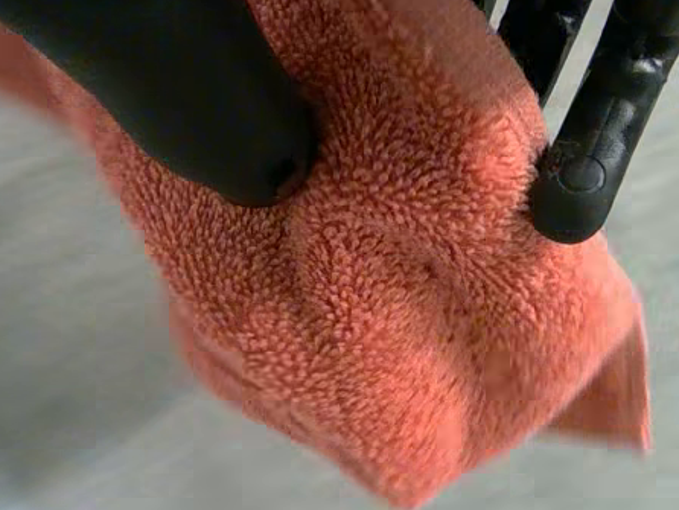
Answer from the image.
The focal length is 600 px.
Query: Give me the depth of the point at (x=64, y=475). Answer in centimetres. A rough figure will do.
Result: 53cm
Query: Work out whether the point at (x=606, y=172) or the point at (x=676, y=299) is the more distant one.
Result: The point at (x=676, y=299)
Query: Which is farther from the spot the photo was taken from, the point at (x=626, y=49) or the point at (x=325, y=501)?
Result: The point at (x=325, y=501)
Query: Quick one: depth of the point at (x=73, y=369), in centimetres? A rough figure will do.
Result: 54cm
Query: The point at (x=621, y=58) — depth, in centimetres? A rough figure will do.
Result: 12cm
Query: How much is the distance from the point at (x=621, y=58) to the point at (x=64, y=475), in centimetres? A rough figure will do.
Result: 55cm
